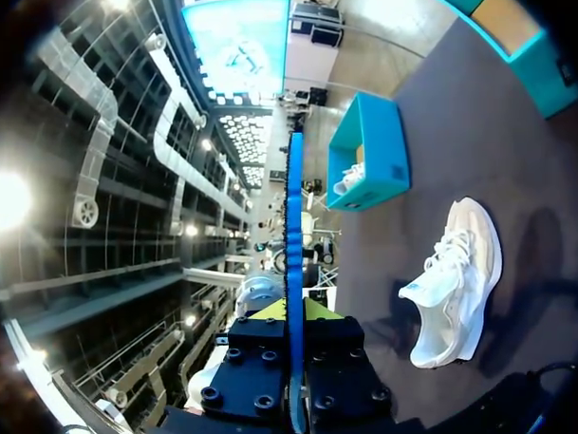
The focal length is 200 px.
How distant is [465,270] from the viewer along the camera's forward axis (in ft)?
0.620

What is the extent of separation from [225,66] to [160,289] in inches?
218.24

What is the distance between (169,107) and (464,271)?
608.6 centimetres

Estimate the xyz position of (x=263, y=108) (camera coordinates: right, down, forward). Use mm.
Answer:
(-973, -3994, 6573)

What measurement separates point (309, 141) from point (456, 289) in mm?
6551

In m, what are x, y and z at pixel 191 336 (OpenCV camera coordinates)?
(-3.634, 4.303, 5.707)

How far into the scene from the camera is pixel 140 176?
3.964 metres

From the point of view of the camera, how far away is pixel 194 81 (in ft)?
15.063

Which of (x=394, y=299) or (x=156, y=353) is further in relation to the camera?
(x=156, y=353)

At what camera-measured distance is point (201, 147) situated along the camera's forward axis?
6.437 meters

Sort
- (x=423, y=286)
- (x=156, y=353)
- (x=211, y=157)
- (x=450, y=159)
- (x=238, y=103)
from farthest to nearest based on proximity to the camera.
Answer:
(x=211, y=157)
(x=238, y=103)
(x=156, y=353)
(x=450, y=159)
(x=423, y=286)

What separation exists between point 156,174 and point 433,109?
587.6 centimetres

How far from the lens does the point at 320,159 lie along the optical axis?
508.1cm

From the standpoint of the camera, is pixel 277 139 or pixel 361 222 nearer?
pixel 361 222

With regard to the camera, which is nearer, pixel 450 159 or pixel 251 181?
pixel 450 159

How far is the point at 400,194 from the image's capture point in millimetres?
507

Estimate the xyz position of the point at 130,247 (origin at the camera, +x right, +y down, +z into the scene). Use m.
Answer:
(-3.960, 0.700, 3.781)

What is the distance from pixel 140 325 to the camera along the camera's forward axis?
11.624 feet

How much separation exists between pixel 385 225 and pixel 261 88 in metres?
1.588

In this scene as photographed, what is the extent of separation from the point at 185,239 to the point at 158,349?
3.794 meters

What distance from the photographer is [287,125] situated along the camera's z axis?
667.9 centimetres

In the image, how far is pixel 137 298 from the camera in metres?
3.519

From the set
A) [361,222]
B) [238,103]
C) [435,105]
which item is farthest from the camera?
[238,103]
